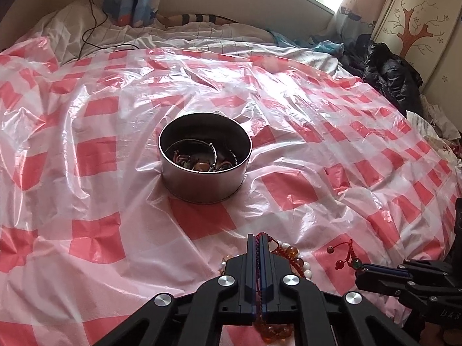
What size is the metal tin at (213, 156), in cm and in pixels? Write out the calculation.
Actual size: about 9.0 cm
Endpoints: (161, 163), (251, 152)
Size in pixels = sqrt((251 - 161)^2 + (163 - 152)^2) = 91 px
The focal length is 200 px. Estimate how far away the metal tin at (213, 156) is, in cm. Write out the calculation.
Depth = focal length * actual size / size in pixels = 200 * 9.0 / 91 = 19.8 cm
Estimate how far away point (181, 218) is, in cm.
17.8
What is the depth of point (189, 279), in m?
0.138
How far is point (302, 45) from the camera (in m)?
1.066
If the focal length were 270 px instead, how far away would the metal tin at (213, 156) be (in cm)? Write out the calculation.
Depth = focal length * actual size / size in pixels = 270 * 9.0 / 91 = 26.7 cm
